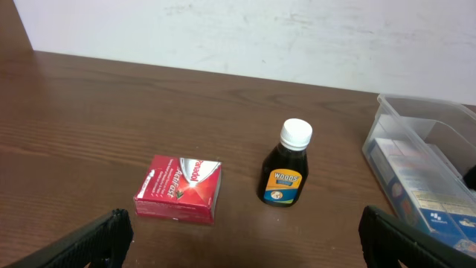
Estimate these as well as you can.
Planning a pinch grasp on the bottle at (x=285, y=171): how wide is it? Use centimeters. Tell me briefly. The true width of the bottle at (x=285, y=171) is 4.6 cm.
